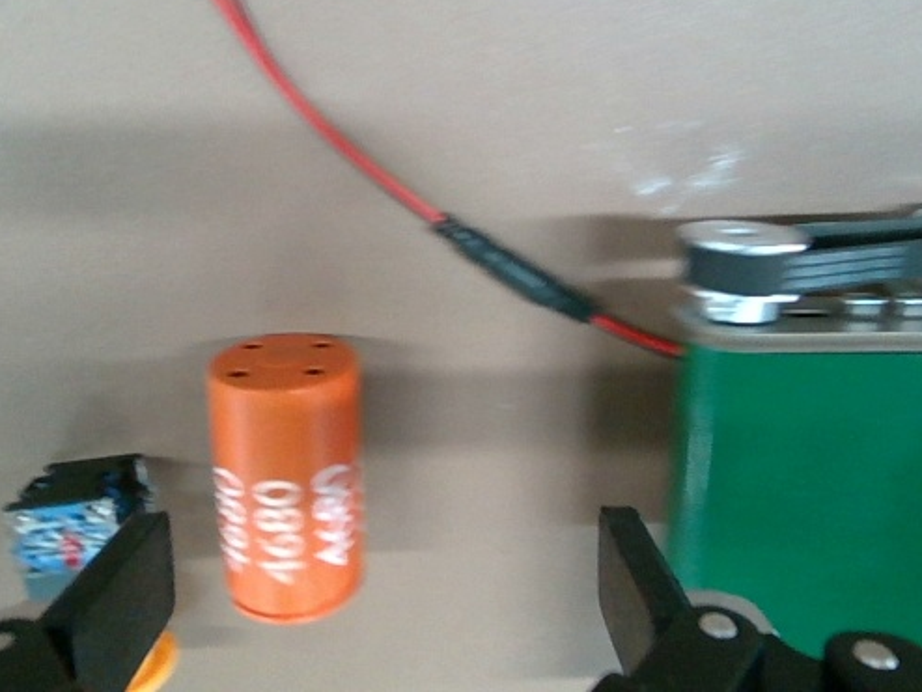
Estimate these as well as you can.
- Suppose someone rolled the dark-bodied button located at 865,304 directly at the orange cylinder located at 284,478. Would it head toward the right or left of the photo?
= left
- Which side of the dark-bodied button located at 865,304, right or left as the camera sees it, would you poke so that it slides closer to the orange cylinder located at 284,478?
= right
